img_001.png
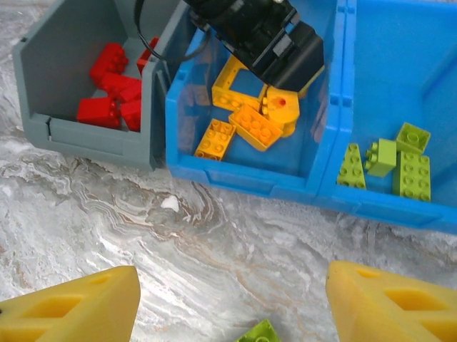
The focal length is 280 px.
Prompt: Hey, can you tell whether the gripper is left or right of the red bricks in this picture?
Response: Right.

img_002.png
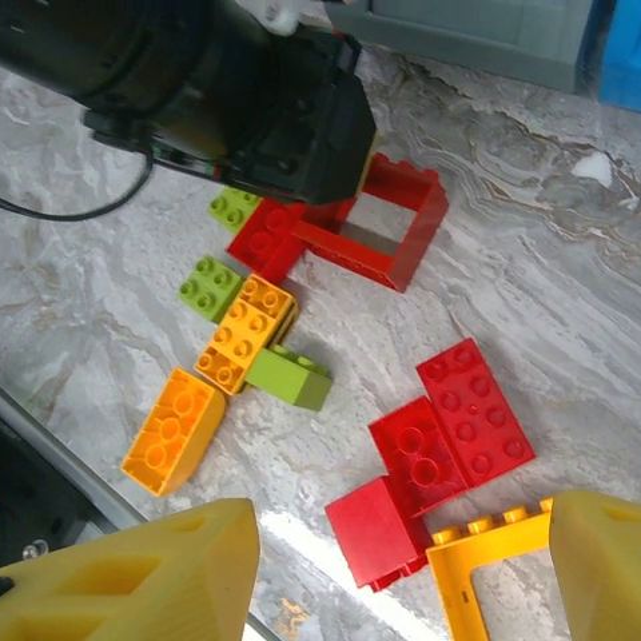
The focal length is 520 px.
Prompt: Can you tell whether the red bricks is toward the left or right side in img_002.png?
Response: Right.

